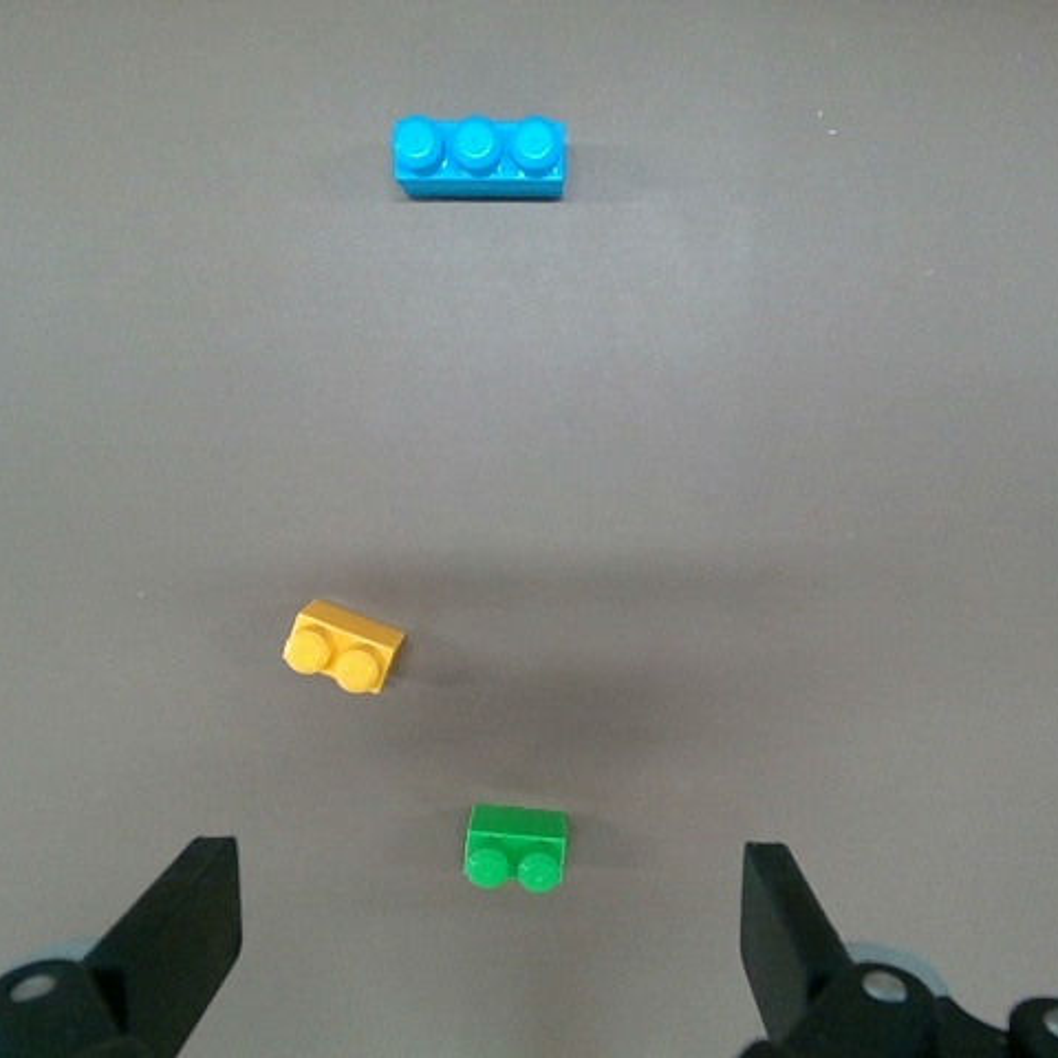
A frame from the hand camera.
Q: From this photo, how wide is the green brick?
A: 6.2 centimeters.
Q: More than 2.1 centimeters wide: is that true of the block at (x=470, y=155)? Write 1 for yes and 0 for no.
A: 1
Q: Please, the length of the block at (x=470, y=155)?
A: 9.2 centimeters.
